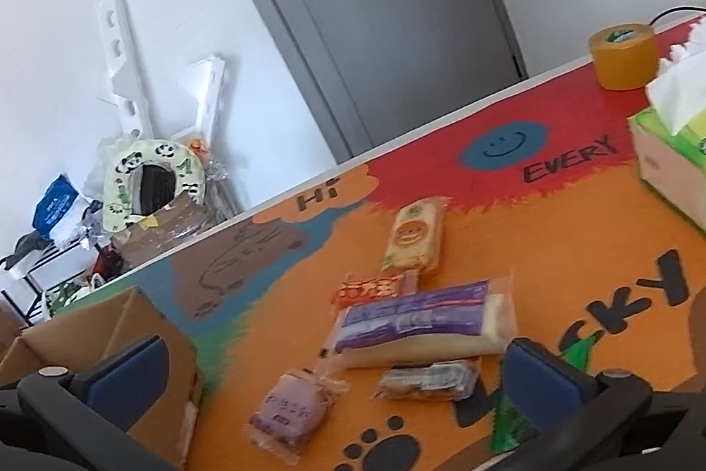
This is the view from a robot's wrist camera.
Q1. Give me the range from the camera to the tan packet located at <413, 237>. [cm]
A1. 40.3 cm

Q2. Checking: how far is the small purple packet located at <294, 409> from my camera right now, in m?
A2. 0.310 m

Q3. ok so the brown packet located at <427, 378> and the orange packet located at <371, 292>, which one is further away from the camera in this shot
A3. The orange packet

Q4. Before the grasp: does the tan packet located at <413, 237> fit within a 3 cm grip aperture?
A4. No

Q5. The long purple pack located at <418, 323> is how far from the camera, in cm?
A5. 30.4 cm

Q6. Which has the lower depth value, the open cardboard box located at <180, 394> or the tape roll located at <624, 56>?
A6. The open cardboard box

